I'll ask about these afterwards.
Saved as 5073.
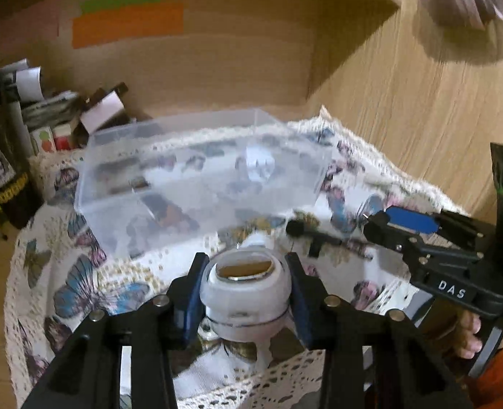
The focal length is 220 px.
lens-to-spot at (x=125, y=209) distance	15.1 cm.
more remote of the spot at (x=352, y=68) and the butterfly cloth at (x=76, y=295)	The spot at (x=352, y=68).
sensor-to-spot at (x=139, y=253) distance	19.0 cm.
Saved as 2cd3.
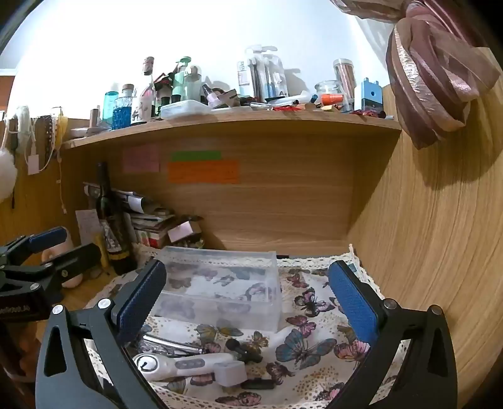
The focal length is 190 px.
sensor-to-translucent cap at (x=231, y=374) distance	17.6 cm.
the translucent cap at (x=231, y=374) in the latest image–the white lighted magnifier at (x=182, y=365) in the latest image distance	7.2 cm.
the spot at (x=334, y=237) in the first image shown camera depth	22.2 cm.
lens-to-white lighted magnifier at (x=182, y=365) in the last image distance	19.2 cm.
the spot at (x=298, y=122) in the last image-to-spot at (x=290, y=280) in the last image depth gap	13.3 cm.
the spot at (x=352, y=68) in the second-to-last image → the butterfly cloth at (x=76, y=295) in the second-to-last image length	56.9 cm.
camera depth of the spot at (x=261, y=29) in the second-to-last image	35.7 cm.
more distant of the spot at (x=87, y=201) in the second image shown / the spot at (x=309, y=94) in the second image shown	The spot at (x=87, y=201) in the second image shown.
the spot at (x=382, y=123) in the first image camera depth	35.5 cm.
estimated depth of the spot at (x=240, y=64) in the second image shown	38.7 cm.
